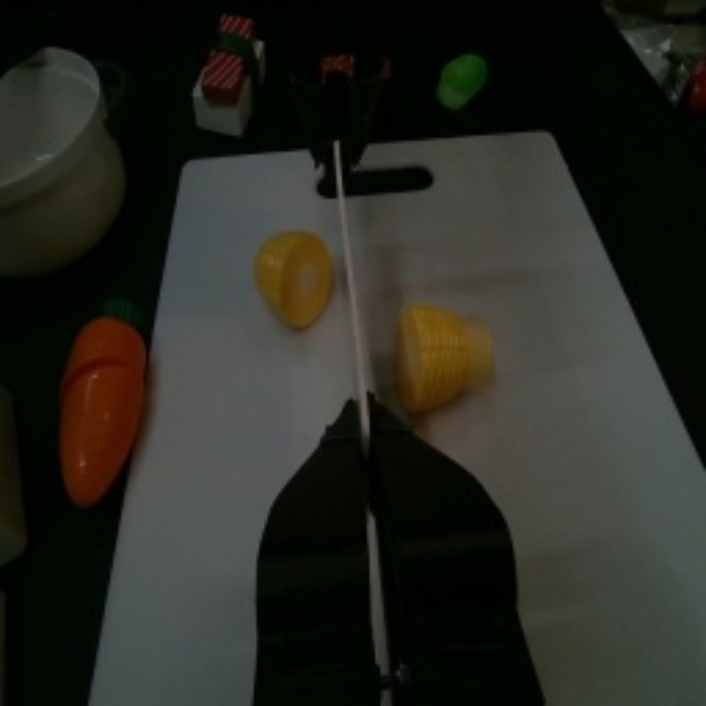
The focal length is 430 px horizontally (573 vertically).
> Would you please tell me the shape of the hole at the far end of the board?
A long, rounded slot
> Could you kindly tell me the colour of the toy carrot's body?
The toy carrot's body is orange.
> Report the depth value at the surface at (646, 613).
0.208 m.
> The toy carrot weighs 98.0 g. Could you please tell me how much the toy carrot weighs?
98.0 g
> From where this photo was taken, how far away is the surface at (563, 282)?
Somewhere near 0.304 m.
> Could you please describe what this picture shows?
A gripper holds a thin blade-like object above a white cutting board with two pieces of toy corn on it, while a toy carrot, a white pot and other small items sit around the board on a dark surface.
> the depth at the white cutting board at (580, 390)?
Roughly 0.264 m.
